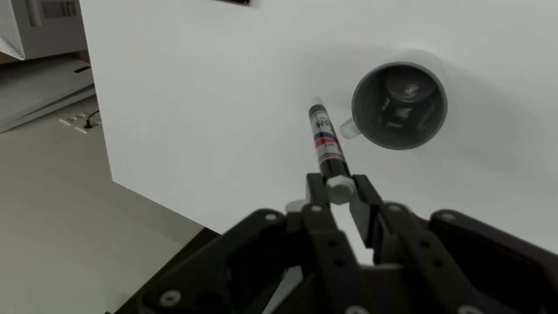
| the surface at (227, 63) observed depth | 51.4 cm |
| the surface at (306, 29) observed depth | 43.5 cm |
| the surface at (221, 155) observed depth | 61.2 cm |
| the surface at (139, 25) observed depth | 56.0 cm |
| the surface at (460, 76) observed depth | 37.9 cm |
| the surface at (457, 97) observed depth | 39.0 cm |
